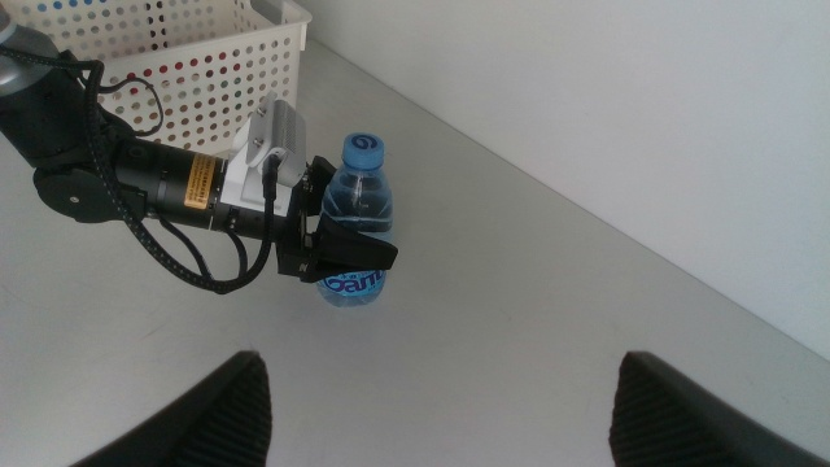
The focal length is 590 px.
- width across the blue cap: 0.030 m
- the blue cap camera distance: 0.446 m
